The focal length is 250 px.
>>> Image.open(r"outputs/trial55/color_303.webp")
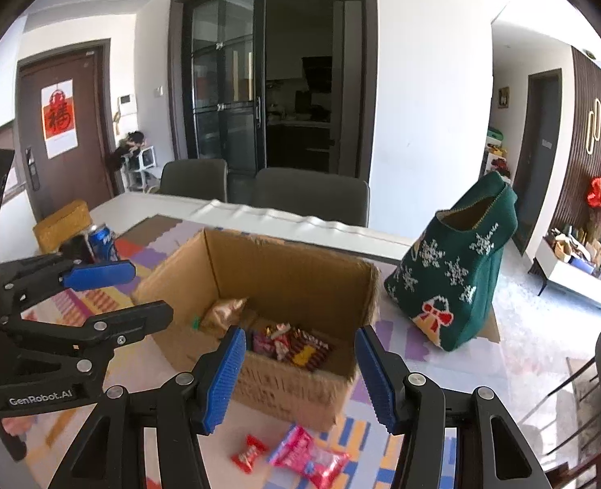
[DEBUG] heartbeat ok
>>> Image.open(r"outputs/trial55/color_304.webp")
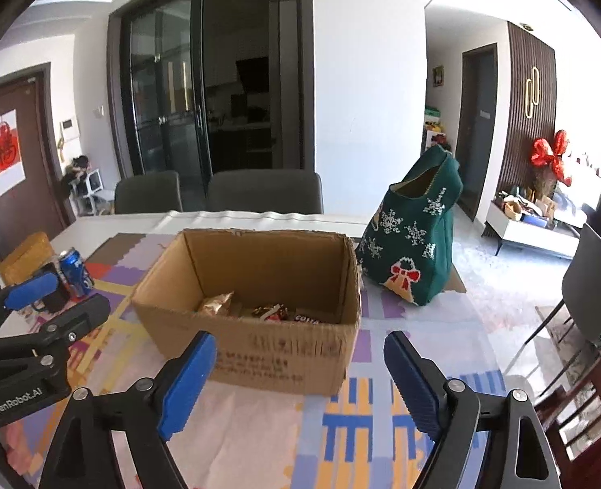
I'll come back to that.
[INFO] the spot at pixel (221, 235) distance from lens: 12.8 inches
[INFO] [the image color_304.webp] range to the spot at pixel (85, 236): 26.7 inches
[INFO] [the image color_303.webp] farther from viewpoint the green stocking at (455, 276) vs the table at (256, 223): the table
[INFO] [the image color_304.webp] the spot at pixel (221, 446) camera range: 8.2 inches
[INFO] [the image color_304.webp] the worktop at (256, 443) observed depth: 8.5 inches
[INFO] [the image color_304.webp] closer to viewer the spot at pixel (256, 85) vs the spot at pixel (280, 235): the spot at pixel (280, 235)
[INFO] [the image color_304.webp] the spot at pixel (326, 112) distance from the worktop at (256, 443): 53.9 inches
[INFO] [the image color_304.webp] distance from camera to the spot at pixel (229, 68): 110.8 inches
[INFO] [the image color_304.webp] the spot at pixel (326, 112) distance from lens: 47.3 inches
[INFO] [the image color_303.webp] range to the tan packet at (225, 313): 13.0 inches
